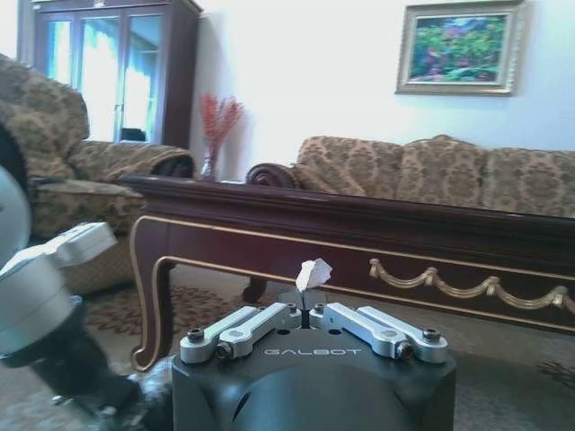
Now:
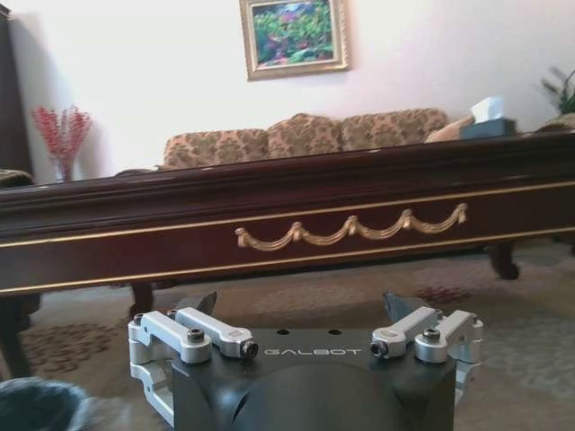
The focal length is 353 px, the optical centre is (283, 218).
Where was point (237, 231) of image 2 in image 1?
[372, 261]
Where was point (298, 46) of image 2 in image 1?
[458, 64]
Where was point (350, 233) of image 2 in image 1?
[488, 293]
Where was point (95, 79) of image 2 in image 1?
[254, 74]
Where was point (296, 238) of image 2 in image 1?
[428, 282]
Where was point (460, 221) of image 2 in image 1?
out of view
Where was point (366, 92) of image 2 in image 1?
[526, 123]
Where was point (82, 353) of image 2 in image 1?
[203, 317]
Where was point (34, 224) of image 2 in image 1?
[204, 212]
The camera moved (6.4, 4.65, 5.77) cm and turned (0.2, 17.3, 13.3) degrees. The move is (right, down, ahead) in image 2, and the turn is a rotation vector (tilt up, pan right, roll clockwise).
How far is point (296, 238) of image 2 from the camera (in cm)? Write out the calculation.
Same point in image 1: (428, 282)
Lens distortion: small
Without the rotation = (428, 282) rotated by (-0.2, -17.3, -13.3) degrees = (325, 258)
Parallax in x = 325 - 296 = 29 px
Pixels from centre = 325 - 283 = 42 px
Depth = (focal length * move right - pixels from centre * move ahead) / parallax = (353 * 6.4 - 42 * 5.77) / 29 = (2259.2 - 242.34) / 29 = 2016.86 / 29 = 69.5 cm
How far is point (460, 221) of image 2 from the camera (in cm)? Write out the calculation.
Same point in image 1: out of view, so can't triangulate
Depth by eye: about 69.5 cm
